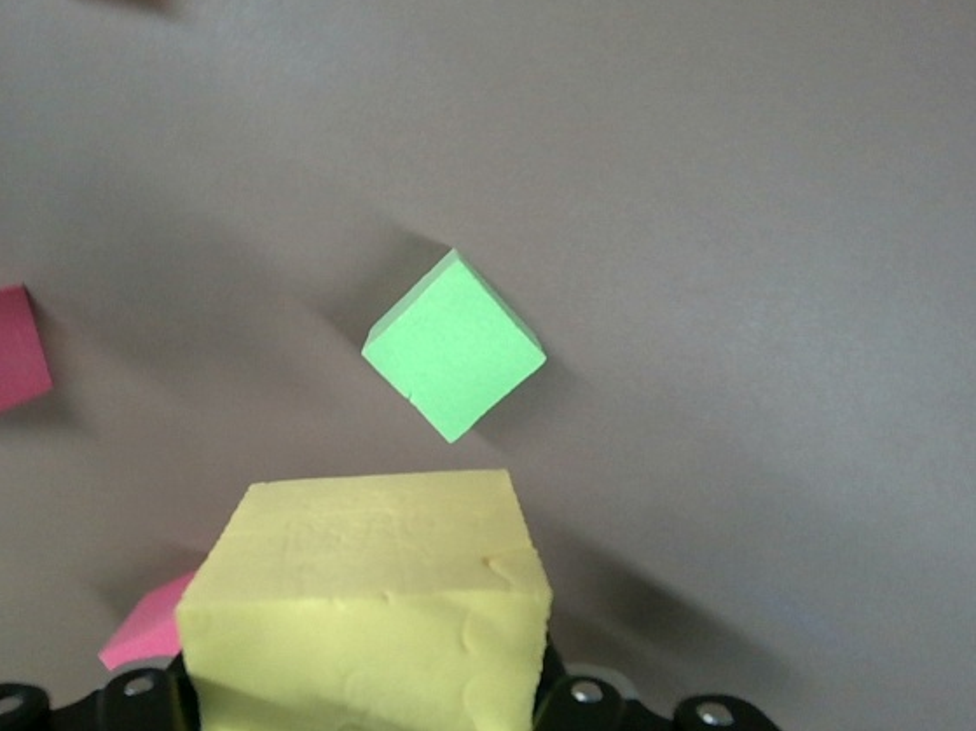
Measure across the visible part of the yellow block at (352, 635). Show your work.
Actual size ≈ 6.2 cm
Edges: (182, 635), (543, 635)
Size in the image = 543 − 182 = 361 px
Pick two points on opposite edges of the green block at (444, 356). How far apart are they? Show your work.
Actual size ≈ 6.0 cm
Edges: (405, 394), (502, 301)
Size in the image = √((502 − 405)² + (394 − 301)²) = 134 px
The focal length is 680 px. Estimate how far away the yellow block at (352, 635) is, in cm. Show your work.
Distance = focal length × actual size / size in the image = 680 × 6.2 / 361 = 11.7 cm
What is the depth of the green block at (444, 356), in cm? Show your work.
Distance = focal length × actual size / size in the image = 680 × 6.0 / 134 = 30.4 cm
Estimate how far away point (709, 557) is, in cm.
38.2
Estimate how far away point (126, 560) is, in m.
0.41
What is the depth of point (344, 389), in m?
0.37
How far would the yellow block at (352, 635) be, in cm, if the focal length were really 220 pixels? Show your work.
Distance = focal length × actual size / size in the image = 220 × 6.2 / 361 = 3.8 cm
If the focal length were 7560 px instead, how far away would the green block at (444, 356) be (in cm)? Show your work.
Distance = focal length × actual size / size in the image = 7560 × 6.0 / 134 = 338.5 cm
